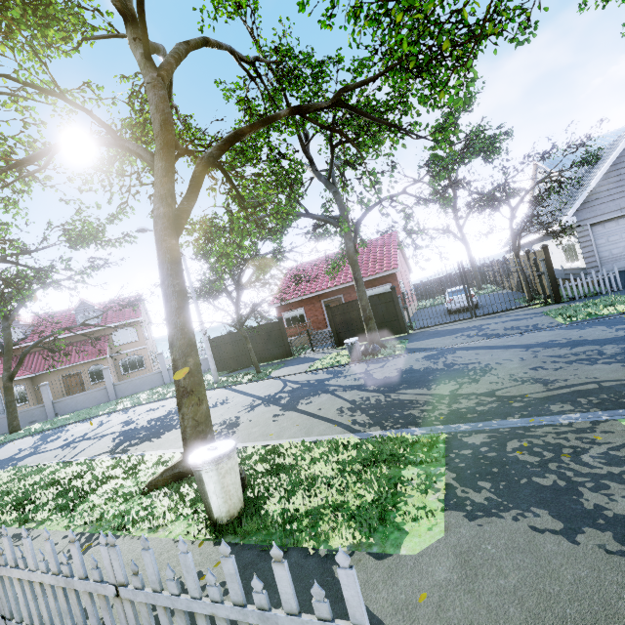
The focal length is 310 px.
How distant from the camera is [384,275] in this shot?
22.0 metres

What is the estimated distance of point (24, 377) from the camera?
25.6 meters

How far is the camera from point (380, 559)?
3006 mm

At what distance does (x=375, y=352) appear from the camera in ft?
44.4

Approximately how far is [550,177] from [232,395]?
62.2 ft

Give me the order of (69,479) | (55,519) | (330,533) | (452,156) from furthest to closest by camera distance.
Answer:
(452,156)
(69,479)
(55,519)
(330,533)

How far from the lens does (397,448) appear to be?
5078 millimetres

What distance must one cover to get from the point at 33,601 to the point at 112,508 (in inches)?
119

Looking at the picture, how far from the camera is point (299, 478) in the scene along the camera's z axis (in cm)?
483

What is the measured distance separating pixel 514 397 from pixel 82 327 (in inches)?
1432

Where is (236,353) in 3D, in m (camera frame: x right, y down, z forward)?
(-5.02, 2.69, 20.73)

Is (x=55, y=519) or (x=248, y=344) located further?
(x=248, y=344)

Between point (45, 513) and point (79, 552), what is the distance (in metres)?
5.08

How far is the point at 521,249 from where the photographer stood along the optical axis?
81.7ft

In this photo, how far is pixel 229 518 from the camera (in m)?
4.21

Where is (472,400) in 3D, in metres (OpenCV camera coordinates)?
(3.25, 1.80, 6.35)

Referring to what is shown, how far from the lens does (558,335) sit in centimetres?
934

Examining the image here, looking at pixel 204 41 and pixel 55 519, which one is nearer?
pixel 55 519

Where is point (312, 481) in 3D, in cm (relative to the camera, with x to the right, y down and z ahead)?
(-1, 255, 470)

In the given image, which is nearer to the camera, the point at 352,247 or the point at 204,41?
the point at 204,41

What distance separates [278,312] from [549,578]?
23.7m

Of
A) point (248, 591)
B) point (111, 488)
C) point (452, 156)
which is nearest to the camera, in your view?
point (248, 591)

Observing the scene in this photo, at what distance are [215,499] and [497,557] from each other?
328 cm
